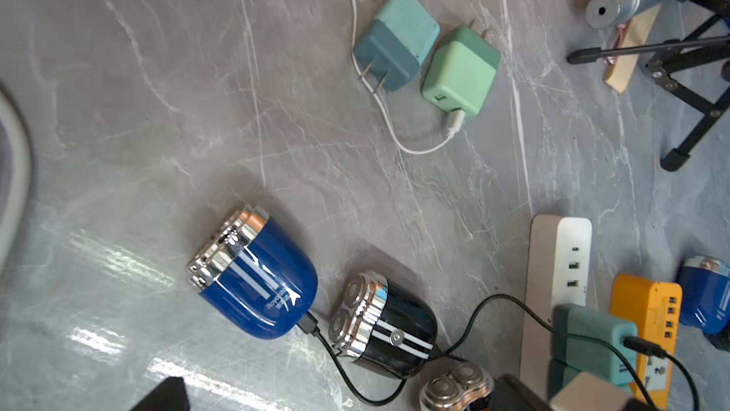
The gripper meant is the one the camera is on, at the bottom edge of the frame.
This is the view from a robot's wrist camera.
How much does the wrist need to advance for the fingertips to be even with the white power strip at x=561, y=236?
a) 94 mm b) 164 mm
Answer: b
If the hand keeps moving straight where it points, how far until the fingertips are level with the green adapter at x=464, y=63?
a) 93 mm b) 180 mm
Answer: b
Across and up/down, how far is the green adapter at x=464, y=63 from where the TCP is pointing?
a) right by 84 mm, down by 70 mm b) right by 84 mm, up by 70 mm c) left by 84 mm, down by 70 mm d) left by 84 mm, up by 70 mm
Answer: b
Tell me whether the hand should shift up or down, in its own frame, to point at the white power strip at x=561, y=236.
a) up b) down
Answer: b
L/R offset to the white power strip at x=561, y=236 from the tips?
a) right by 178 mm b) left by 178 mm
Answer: a
